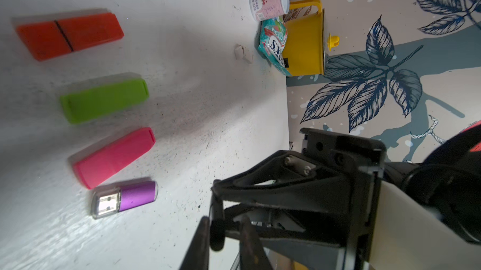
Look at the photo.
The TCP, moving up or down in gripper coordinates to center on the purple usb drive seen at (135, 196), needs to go 0.026 m down.
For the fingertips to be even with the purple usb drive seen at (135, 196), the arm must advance 0.040 m.
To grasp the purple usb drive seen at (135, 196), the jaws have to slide left.
